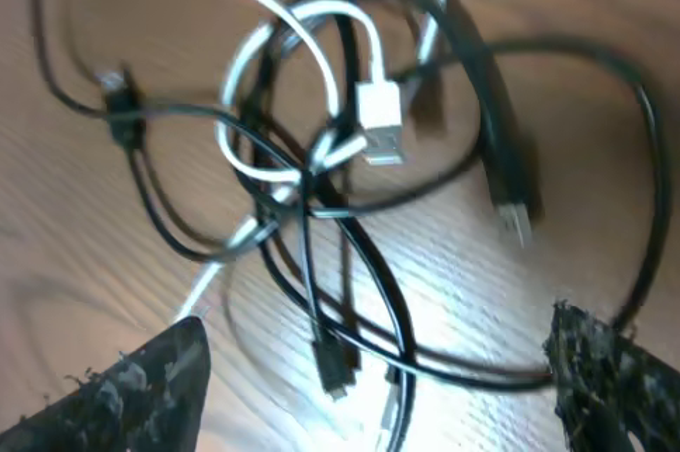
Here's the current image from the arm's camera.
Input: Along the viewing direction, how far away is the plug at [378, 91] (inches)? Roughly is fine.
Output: 6 inches
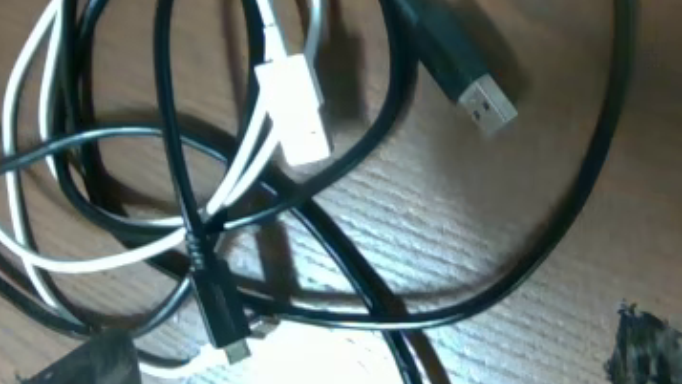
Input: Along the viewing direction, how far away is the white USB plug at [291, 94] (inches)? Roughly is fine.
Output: 6 inches
